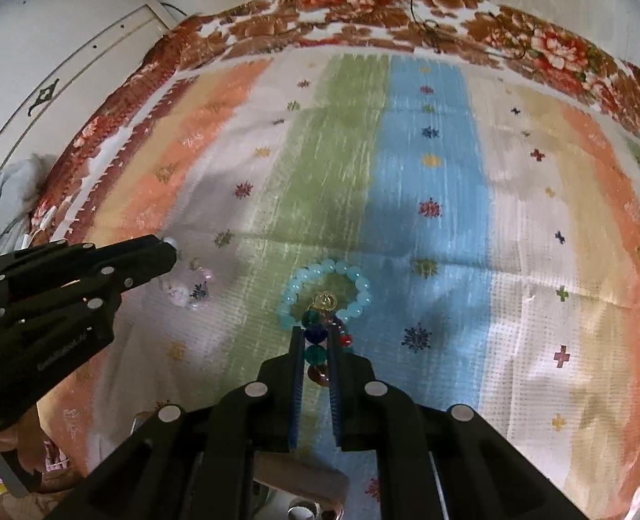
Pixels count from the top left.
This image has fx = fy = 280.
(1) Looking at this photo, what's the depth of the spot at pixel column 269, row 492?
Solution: That's 15.4 centimetres.
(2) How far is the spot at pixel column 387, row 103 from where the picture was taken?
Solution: Looks like 32.4 centimetres.
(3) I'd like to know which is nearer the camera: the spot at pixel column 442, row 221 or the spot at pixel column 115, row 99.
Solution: It's the spot at pixel column 442, row 221.
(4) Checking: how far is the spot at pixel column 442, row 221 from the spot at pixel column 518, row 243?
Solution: My estimate is 7.9 centimetres.
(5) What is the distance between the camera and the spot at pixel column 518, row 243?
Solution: Roughly 21.2 centimetres.
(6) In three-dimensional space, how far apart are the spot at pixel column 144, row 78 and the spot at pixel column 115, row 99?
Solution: I get 10.7 centimetres.
